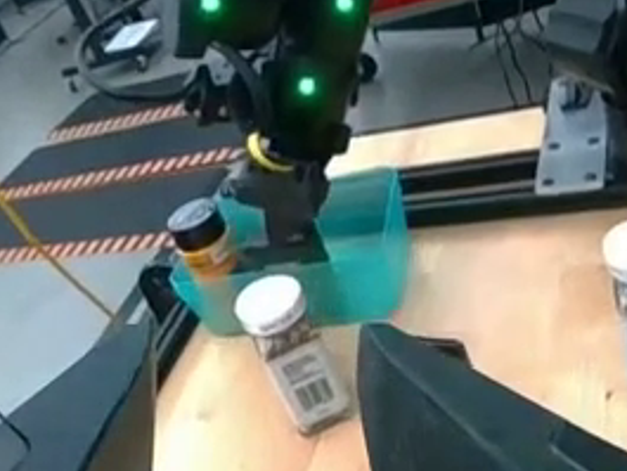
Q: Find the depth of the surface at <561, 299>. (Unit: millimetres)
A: The depth is 570 mm.
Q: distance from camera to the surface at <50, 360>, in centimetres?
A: Roughly 224.1 cm.
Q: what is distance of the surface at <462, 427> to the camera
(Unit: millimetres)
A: Estimated at 77 mm.
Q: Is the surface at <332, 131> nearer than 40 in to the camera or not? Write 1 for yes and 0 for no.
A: 1
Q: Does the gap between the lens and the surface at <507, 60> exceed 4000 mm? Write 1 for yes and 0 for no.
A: 0
